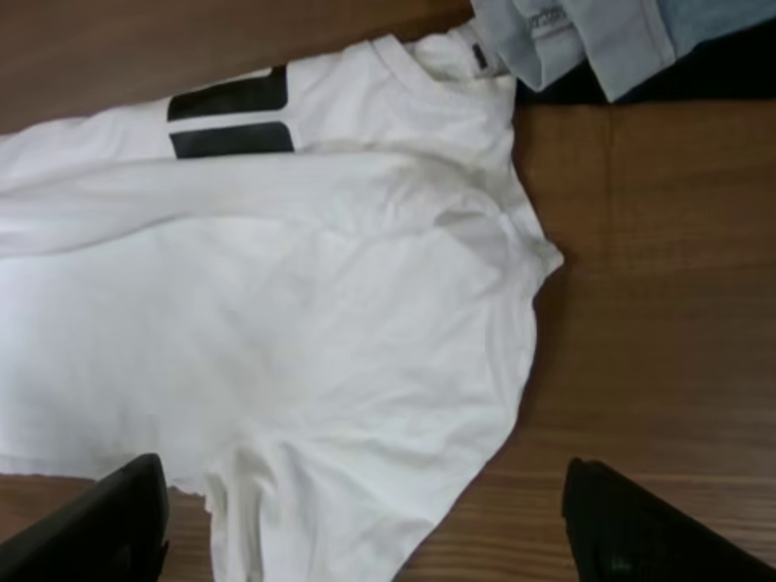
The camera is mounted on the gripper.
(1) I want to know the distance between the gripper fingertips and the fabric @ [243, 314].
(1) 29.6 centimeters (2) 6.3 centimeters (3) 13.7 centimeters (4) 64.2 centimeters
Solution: (1)
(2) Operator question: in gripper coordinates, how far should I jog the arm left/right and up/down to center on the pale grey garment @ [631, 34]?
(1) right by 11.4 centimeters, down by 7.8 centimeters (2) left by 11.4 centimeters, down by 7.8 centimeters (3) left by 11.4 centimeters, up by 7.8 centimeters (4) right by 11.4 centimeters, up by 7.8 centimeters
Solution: (4)
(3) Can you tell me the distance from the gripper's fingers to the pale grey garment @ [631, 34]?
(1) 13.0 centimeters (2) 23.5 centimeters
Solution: (2)
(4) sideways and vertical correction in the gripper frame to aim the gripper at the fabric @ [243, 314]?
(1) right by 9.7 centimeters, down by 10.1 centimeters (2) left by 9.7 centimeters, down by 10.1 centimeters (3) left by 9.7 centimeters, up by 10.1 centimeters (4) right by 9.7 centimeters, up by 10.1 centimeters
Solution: (2)
